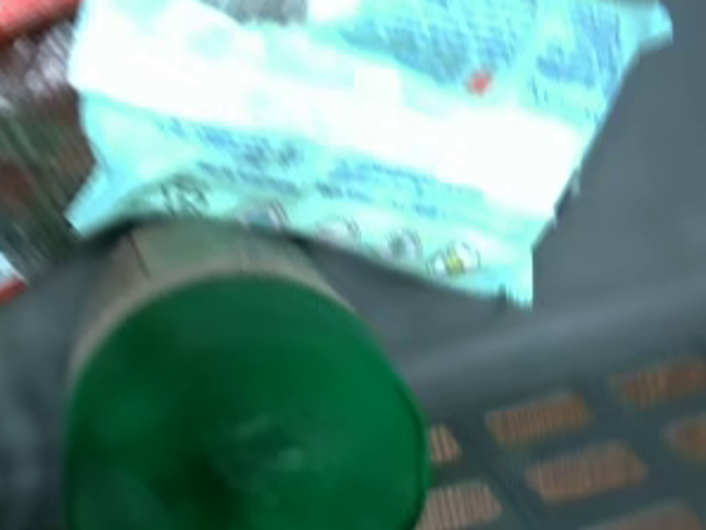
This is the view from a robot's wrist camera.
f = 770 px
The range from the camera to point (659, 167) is 230 millimeters.
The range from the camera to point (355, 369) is 128 millimeters.
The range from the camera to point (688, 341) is 237 millimeters.
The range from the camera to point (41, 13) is 143 millimeters.
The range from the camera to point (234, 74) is 155 millimeters.
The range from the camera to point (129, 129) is 154 millimeters.
